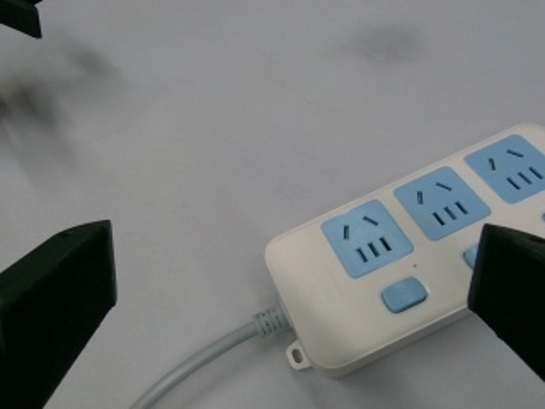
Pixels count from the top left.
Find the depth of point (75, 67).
Roughly 37.3 centimetres.
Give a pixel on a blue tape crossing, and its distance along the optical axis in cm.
The camera can't see the blue tape crossing from here.
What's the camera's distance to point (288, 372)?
Roughly 18.6 centimetres.
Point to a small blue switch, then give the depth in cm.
(406, 295), 16.7 centimetres
